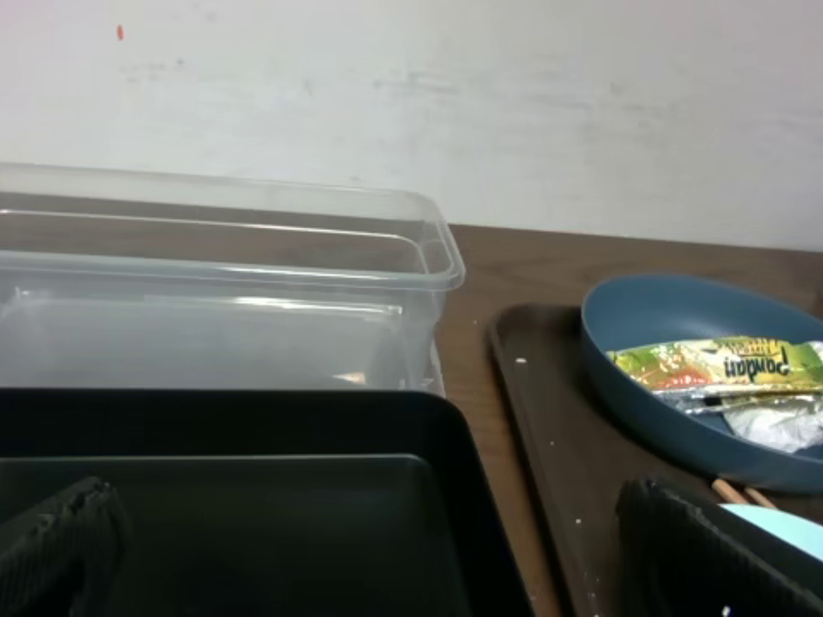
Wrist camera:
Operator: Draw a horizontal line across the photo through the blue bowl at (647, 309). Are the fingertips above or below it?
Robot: below
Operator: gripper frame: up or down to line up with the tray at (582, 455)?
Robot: down
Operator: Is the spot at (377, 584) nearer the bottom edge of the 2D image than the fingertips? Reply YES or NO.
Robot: YES
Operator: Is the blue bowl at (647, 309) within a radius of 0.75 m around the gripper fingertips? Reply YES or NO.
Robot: YES
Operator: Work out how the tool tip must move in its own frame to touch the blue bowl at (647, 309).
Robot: 0.225 m to the right, 0.125 m down and 0.332 m forward
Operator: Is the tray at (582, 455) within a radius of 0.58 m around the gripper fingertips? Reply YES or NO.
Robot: YES
